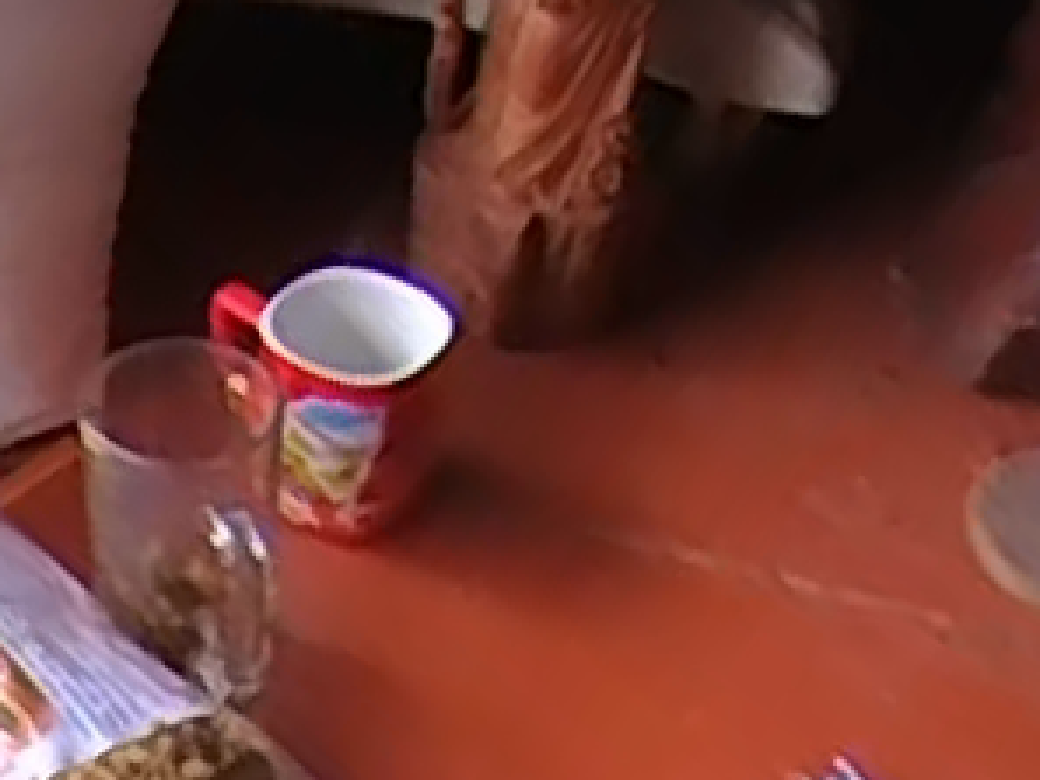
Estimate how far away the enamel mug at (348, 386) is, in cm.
88.6
